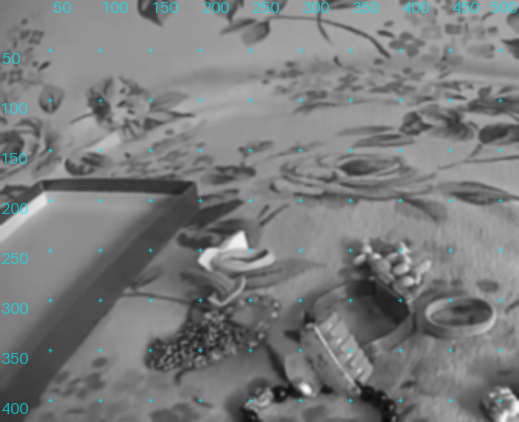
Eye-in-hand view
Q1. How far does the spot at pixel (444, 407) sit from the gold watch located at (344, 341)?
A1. 2.2 in

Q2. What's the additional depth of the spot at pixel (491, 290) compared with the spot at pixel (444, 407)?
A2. 2.8 in

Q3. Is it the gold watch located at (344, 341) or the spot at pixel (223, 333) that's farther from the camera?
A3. The spot at pixel (223, 333)

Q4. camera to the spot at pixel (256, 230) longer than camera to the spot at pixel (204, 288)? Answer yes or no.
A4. Yes

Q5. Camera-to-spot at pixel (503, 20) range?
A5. 22.5 in

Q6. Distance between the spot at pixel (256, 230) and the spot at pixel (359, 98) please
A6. 11.5 in

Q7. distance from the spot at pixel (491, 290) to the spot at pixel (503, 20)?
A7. 18.2 in

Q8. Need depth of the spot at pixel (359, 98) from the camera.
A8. 24.1 in

